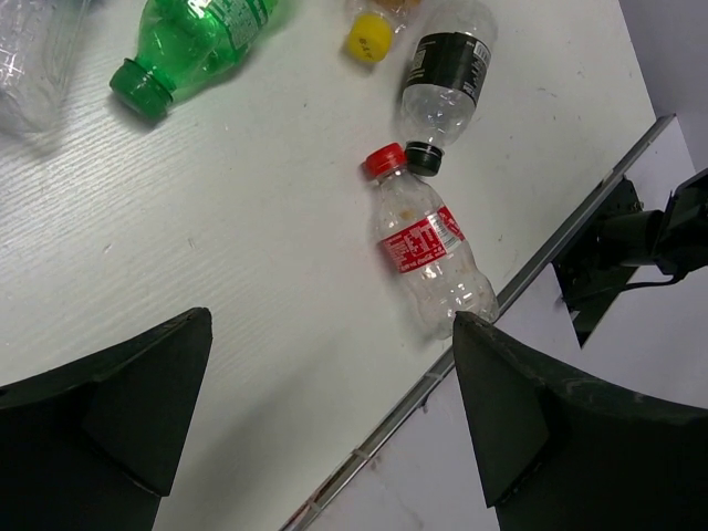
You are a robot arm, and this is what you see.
**Question:** How far must the fingertips go to be at the red-labelled bottle @ (424, 242)? (Unit: metres)
**Answer:** 0.185 metres away.

**Question:** How far must the fingertips go to be at the green plastic bottle @ (193, 41)? (Unit: metres)
**Answer:** 0.191 metres away.

**Question:** How far must the fingertips go to be at the black-labelled bottle @ (454, 54)? (Unit: metres)
**Answer:** 0.268 metres away.

